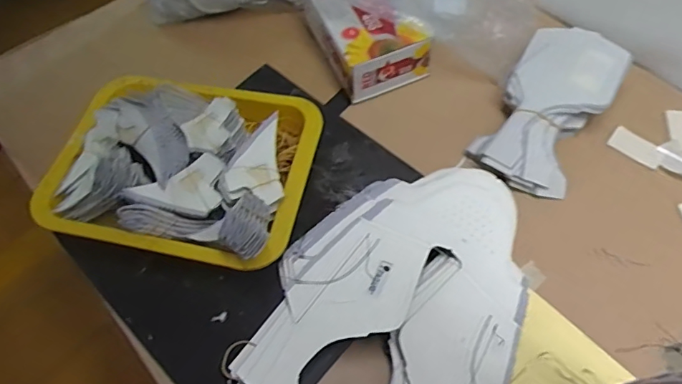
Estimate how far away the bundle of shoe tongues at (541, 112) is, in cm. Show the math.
Edge pixels: (599, 33), (509, 185)
True size ≈ 19.7 cm
Size in pixels = √((599 − 509)² + (185 − 33)²) = 177 px
Focal length ≈ 490 px
Depth = focal length × true size / size in pixels = 490 × 19.7 / 177 = 54.5 cm
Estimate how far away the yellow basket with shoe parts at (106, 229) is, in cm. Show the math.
Edge pixels: (64, 144), (303, 194)
True size ≈ 24.1 cm
Size in pixels = √((303 − 64)² + (194 − 144)²) = 244 px
Depth = focal length × true size / size in pixels = 490 × 24.1 / 244 = 48.4 cm
